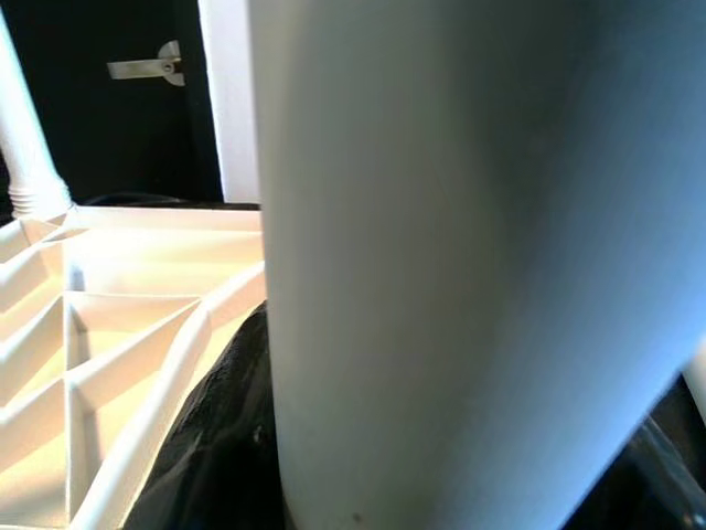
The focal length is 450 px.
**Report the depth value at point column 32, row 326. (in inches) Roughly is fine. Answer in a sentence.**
The estimated depth of point column 32, row 326 from the camera is 11 in.

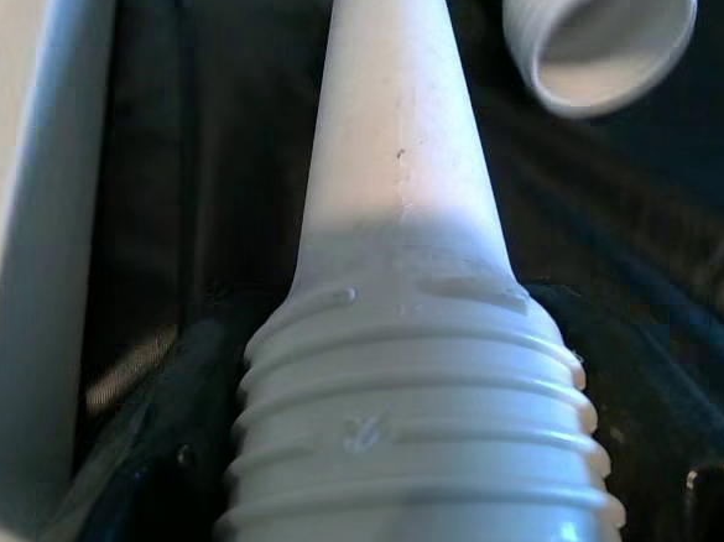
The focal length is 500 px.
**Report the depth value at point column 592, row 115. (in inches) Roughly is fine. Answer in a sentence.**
The estimated depth of point column 592, row 115 from the camera is 5 in.

